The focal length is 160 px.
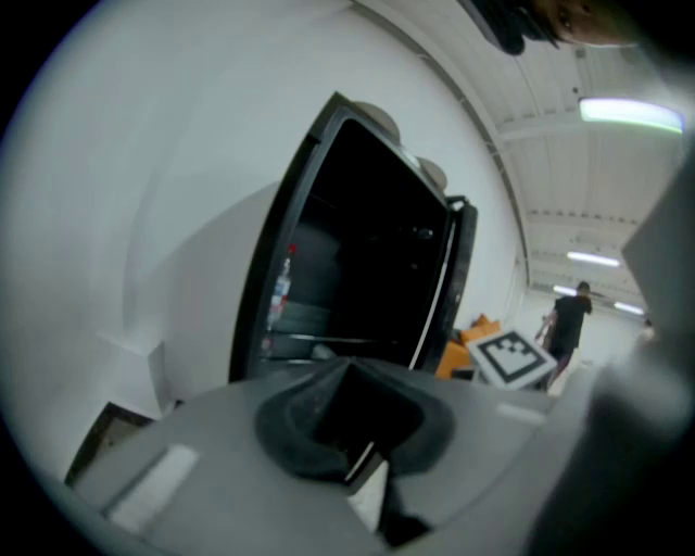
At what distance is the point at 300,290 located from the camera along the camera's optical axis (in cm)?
51.1

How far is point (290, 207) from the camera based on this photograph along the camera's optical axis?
176 mm

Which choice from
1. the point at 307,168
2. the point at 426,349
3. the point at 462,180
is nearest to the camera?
the point at 307,168

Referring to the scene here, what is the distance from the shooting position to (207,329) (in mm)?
414

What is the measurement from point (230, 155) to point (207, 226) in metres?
0.230

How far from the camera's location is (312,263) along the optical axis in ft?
1.707

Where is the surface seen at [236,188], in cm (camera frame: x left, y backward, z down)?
(33.9, -39.7, -26.9)

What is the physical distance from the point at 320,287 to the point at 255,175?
419 millimetres

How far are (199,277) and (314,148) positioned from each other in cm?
48.3

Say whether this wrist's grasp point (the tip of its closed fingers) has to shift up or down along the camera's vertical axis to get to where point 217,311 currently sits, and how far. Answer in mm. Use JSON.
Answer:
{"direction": "down", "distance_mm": 50}

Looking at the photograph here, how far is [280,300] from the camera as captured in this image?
425mm

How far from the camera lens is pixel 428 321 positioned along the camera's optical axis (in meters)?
0.354

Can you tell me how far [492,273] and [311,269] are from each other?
2002mm

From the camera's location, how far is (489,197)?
4.182 ft

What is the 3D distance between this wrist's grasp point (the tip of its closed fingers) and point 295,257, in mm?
434

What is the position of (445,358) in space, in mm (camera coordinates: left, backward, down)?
(-735, -1078, 621)

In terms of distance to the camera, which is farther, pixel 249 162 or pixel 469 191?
pixel 469 191

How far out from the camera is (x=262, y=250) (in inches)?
7.11

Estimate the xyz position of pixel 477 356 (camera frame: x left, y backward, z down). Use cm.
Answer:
(-11.7, -12.0, 7.2)

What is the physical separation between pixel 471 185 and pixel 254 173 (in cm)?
151.1

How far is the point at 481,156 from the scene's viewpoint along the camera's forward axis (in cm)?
115.0

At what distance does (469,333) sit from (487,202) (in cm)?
126.0

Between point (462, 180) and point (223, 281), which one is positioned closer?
point (223, 281)

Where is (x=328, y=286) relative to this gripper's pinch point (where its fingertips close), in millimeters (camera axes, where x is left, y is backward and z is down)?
(81, -451, -25)

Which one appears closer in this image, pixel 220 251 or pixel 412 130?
pixel 220 251

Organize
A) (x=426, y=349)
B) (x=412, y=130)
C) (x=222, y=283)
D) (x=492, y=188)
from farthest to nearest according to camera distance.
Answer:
(x=492, y=188), (x=412, y=130), (x=222, y=283), (x=426, y=349)

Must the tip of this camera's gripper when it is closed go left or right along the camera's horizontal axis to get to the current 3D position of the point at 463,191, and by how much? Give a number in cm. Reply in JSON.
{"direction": "right", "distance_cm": 83.3}
